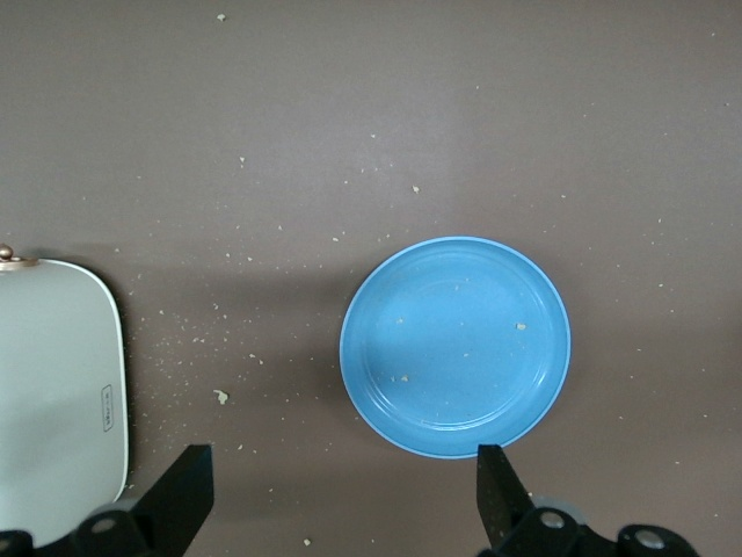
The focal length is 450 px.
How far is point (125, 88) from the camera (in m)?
0.37
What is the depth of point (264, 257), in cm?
39.1
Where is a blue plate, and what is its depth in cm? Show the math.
Pixel: (455, 337)
Opposite edges: (340, 347), (569, 347)
Size in the image = 569 − 340 = 229 px
True size ≈ 19.9 cm
Distance = focal length × true size ÷ size in the image = 450 × 19.9 ÷ 229 = 39.1 cm
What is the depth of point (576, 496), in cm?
43.9
